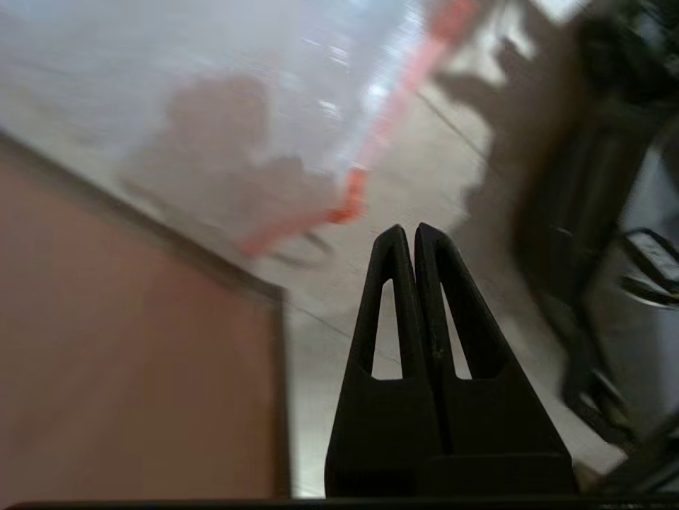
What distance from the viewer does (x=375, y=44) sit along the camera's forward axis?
368 mm

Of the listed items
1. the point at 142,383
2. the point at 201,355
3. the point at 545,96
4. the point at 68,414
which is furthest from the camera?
the point at 545,96

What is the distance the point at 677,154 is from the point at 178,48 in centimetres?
37.5

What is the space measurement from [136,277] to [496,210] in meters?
0.442

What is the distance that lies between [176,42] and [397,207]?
32.6 cm

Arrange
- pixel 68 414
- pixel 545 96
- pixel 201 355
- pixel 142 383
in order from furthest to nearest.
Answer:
pixel 545 96
pixel 201 355
pixel 142 383
pixel 68 414

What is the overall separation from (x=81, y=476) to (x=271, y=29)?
1.039 feet

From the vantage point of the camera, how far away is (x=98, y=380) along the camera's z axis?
1.088ft

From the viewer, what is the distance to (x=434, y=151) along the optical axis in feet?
1.850

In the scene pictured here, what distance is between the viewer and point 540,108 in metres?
0.554

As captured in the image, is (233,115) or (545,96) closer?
(233,115)

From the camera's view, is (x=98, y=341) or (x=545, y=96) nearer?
(x=98, y=341)

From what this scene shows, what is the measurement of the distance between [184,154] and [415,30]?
0.737 feet

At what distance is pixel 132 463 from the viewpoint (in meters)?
0.304

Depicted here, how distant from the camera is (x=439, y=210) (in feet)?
1.973

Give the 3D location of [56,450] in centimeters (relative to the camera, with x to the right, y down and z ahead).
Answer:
(-16.4, 11.4, 27.7)

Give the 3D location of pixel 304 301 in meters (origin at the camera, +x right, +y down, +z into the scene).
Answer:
(-0.048, 0.063, 0.635)

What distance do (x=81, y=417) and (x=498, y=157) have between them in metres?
0.511

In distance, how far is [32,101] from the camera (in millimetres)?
462

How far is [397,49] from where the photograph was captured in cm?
38.0

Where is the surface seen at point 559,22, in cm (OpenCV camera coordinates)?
(24.9, -26.3, 51.1)

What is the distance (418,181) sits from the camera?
0.580 meters

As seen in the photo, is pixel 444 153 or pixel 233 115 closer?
pixel 233 115
